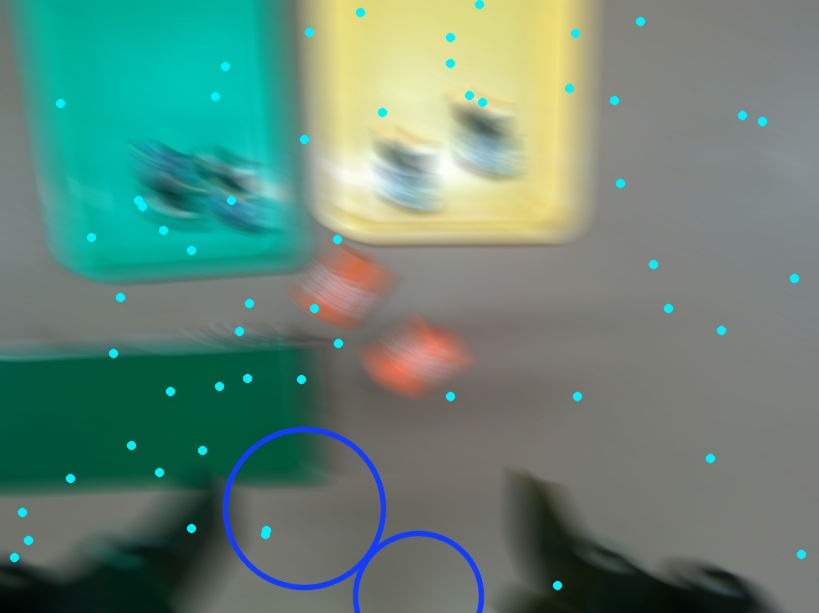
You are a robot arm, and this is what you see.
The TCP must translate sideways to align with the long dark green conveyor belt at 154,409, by 10.0 inches to the left.
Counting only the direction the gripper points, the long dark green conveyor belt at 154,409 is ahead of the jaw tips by 13.3 inches.
